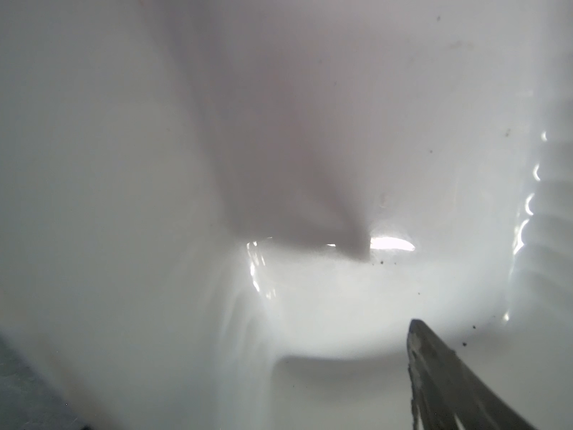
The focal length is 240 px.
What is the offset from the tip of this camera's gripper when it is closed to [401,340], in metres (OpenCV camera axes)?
(0.056, 0.015, 0.032)

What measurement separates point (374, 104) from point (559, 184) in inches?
3.63

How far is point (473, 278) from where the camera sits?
11.3cm

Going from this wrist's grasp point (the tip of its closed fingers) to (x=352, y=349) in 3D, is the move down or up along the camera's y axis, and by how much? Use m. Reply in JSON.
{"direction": "down", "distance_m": 0.021}

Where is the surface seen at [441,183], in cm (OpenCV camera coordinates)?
(6.6, -1.3, 9.8)

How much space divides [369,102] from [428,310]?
0.100 m

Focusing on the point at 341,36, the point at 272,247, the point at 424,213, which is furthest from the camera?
the point at 272,247

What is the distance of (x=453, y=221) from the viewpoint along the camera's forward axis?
9.8 centimetres

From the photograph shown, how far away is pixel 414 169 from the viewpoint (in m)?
0.096

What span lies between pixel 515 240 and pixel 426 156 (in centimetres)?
6.1

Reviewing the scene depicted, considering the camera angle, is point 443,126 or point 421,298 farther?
point 421,298

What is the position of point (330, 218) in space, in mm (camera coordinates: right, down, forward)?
(19, 1, 103)

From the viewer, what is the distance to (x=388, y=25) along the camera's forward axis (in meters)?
0.076

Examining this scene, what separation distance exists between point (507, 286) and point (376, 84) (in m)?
0.119

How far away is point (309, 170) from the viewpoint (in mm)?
99

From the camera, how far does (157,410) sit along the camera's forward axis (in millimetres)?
69

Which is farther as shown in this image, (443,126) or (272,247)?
(272,247)

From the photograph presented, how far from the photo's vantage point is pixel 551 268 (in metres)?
0.106

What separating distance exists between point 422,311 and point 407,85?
0.101m

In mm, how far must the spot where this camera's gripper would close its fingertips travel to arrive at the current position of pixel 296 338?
47

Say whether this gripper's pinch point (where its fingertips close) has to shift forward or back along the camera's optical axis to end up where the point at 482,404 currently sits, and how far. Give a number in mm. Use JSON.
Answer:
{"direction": "back", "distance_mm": 39}

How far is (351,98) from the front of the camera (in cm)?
8.5

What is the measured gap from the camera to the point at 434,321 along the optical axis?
0.122 meters

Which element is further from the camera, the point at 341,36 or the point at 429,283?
the point at 429,283

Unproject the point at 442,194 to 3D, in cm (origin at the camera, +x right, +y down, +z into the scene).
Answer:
(6.4, -0.8, 9.3)

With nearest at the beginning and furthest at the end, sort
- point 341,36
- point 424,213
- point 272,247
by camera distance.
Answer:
point 341,36
point 424,213
point 272,247

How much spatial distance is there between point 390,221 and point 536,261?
3.12 inches
